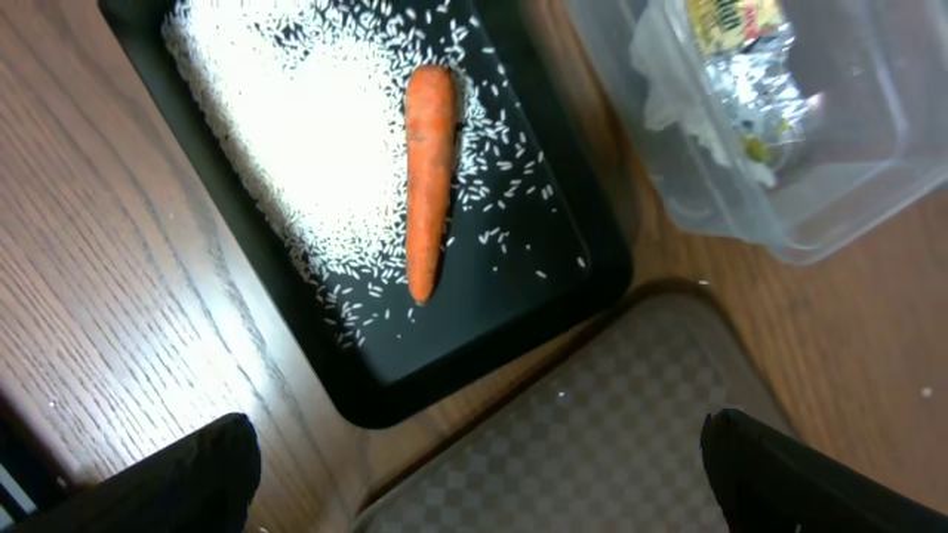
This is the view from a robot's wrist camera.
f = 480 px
How much space is there between your fingertips and the orange carrot, in m?
0.191
How far does the black tray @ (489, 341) sit from the gripper fingertips, in m?
0.208
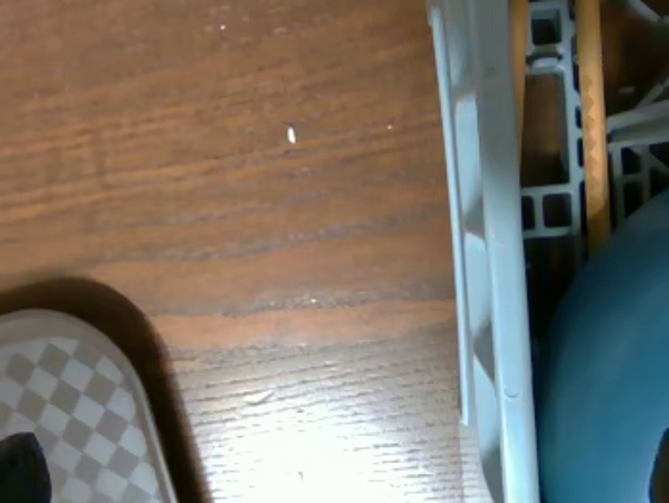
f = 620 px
How much space is there between your fingertips and the wooden chopsticks @ (583, 47), in m?
0.183
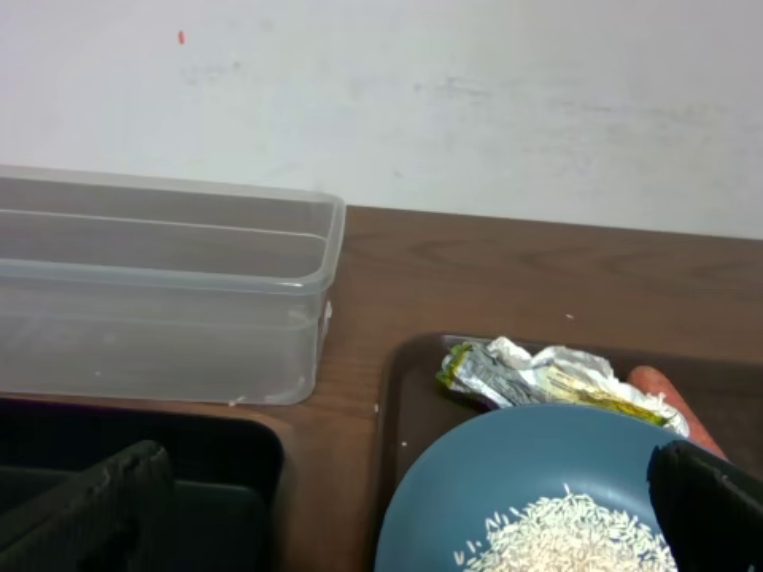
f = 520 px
How much space is there between your fingertips and the tub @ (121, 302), in m?
0.244
